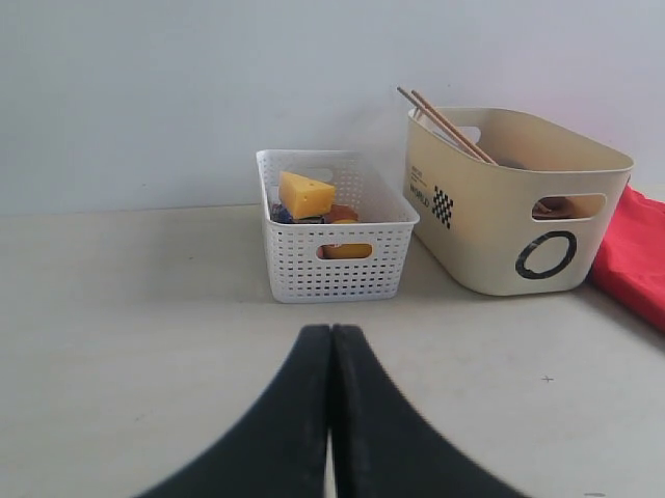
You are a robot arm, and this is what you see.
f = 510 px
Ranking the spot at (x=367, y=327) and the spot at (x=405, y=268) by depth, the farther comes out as the spot at (x=405, y=268).
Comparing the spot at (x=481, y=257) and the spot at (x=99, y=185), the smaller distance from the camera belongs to the spot at (x=481, y=257).
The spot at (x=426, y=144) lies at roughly 56.3 cm from the camera.
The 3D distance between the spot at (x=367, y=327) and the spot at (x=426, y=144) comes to 22.0 cm.
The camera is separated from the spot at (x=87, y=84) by 56.7 cm.
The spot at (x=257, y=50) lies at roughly 59.3 cm from the camera.
